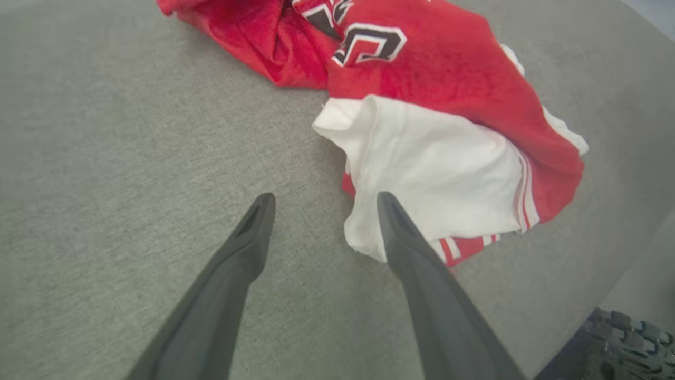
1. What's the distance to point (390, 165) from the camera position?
Looks like 12.0 cm.
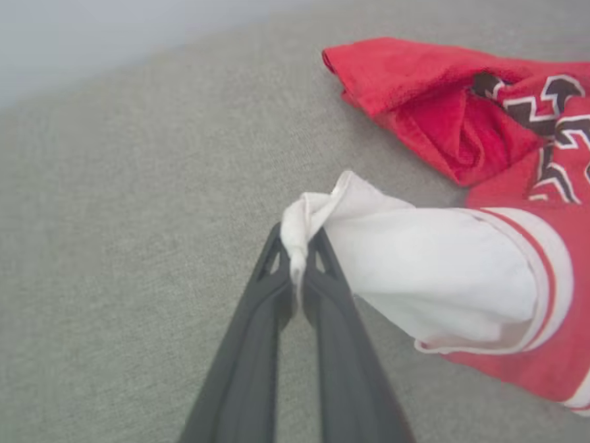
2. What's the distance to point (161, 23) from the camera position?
Looks like 46.7 cm.
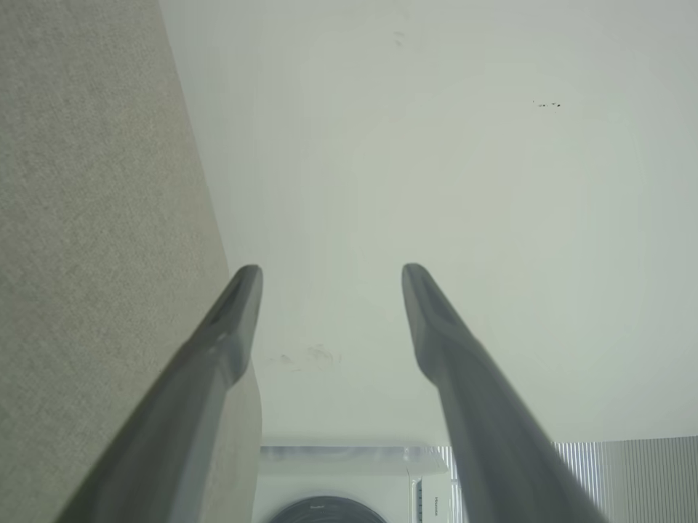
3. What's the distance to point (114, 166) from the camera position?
Looks like 22.0 cm.
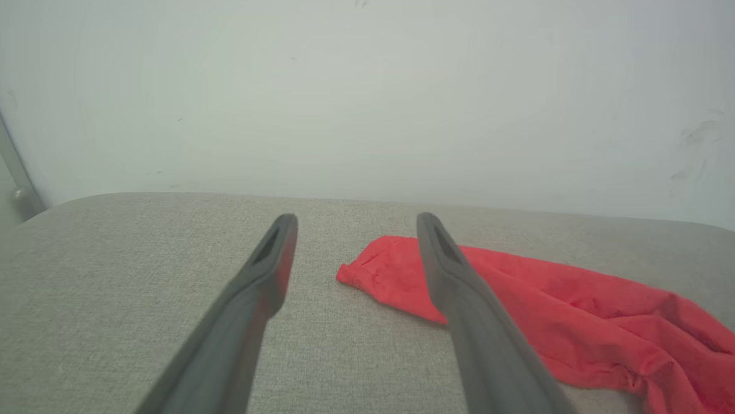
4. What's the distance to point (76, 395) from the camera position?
Looks like 17.7 cm.
